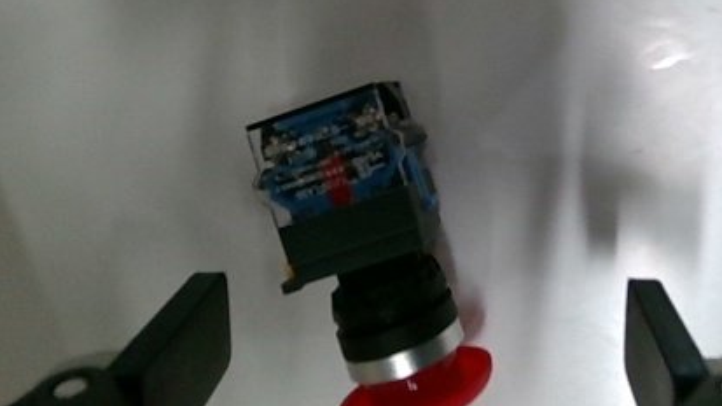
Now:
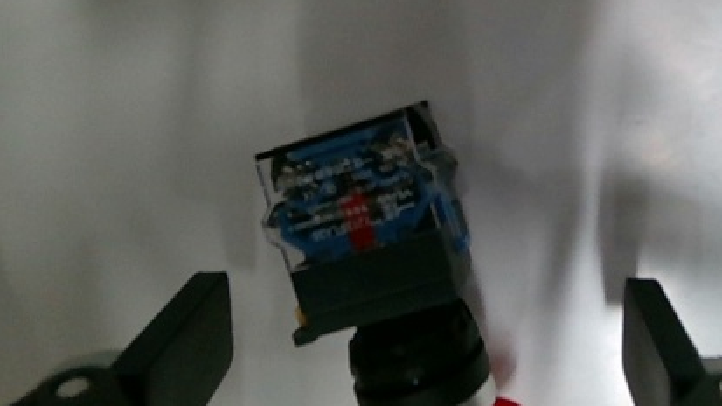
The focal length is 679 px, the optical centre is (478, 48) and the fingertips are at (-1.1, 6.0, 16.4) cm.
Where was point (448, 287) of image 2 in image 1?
[416, 237]
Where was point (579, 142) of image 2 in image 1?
[540, 120]
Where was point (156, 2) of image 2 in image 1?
out of view
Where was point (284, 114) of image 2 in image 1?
[275, 94]
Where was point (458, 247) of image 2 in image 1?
[426, 206]
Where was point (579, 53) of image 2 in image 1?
[537, 38]
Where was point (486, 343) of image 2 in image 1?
[455, 294]
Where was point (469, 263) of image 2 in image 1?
[438, 223]
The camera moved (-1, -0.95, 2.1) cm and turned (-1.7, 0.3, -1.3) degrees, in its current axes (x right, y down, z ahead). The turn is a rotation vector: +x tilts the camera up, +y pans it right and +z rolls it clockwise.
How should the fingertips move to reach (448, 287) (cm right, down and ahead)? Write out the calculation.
Match in image 1: (416, 237)
Lens distortion: small
With the camera's turn undone = (416, 237) rotated by (1.7, -0.3, 1.3) degrees = (409, 214)
Parallax in y = 214 - 287 = -73 px
Pixels from centre = 214 - 48 = 166 px
Depth = (focal length * move down - pixels from centre * move ahead) / parallax = (679 * (-0.95) - 166 * 2.1) / (-73) = (-645.05 - 348.6) / (-73) = -993.65 / (-73) = 13.6 cm
Right of the camera = (x - centre x) * depth / focal length = (448 - 478) * 13.6 / 679 = -0.6 cm
Down from the camera = (y - centre y) * depth / focal length = (287 - 48) * 13.6 / 679 = 4.8 cm
From the fingertips = (right, down, depth) - fingertips = (-0.6, 4.8, 13.6) - (-1.1, 6.0, 16.4) = (0.5, -1.2, -2.8) cm
Between the fingers? maybe
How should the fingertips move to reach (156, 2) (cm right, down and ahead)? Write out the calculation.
Match in image 1: out of view, so can't triangulate
Depth by eye ~ 16.6 cm
Right of the camera = (x - centre x) * depth / focal length = (156 - 478) * 16.6 / 679 = -7.9 cm
Down from the camera = (y - centre y) * depth / focal length = (2 - 48) * 16.6 / 679 = -1.1 cm
From the fingertips = (right, down, depth) - fingertips = (-7.9, -1.1, 16.6) - (-1.1, 6.0, 16.4) = (-6.8, -7.1, 0.2) cm
Between the fingers? no
